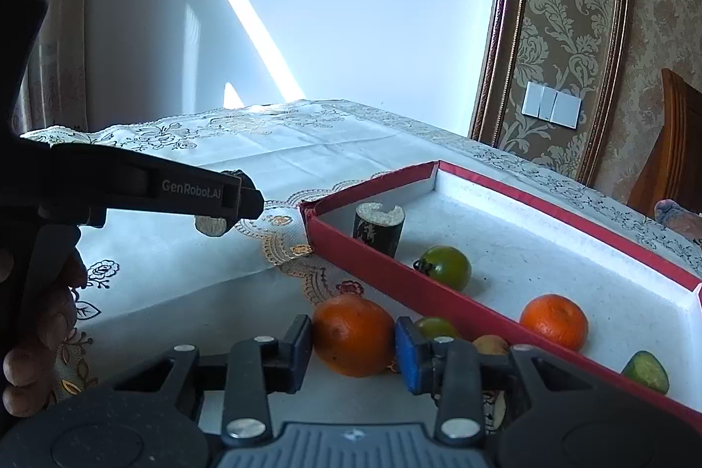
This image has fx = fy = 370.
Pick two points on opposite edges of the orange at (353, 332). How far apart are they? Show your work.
Actual span: about 3.2 cm
Endpoints: (353, 293), (353, 376)
Span in the image = 376 - 293 = 83 px
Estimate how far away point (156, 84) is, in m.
0.912
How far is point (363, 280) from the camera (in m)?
0.238
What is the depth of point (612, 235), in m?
0.280
